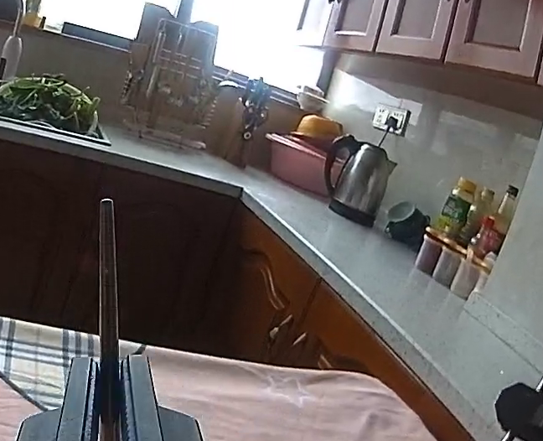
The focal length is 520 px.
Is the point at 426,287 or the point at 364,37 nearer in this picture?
the point at 426,287

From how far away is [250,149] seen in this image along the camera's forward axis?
1.78m

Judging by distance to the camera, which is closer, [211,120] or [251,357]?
[251,357]

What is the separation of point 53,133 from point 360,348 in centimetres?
85.4

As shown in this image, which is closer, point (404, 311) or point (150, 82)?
point (404, 311)

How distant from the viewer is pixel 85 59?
5.198ft

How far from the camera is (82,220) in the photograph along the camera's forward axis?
1.21 metres

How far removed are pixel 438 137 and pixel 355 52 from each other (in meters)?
0.36

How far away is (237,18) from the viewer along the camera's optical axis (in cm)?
196.4

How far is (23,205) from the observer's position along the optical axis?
1141 millimetres

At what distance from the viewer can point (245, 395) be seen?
50.9cm

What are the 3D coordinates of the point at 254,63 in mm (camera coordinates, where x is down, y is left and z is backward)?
(-626, 46, -2029)

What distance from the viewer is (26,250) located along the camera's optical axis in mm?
1179

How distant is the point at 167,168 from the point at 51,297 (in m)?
0.45

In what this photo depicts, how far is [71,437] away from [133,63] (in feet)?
5.10

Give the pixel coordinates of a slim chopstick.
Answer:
(108, 277)

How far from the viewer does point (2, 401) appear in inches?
13.53

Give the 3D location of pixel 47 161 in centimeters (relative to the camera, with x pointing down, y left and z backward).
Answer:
(-14.4, 52.2, -113.2)
